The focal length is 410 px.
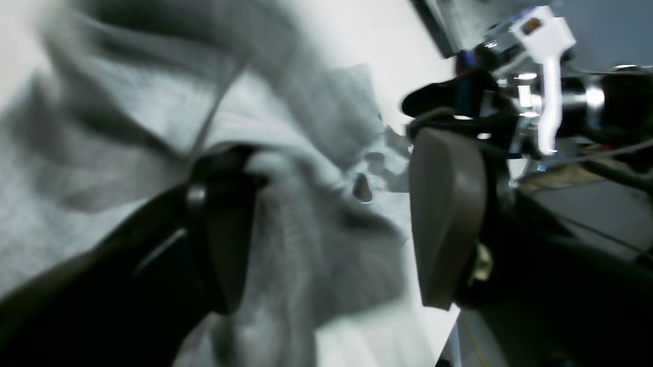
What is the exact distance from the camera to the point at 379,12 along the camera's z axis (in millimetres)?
566

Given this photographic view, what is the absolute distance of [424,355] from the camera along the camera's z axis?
0.359 meters

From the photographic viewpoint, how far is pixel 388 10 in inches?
23.09

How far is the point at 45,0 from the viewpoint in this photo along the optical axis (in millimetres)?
252

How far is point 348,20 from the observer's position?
0.501 metres

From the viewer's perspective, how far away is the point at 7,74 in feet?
0.725
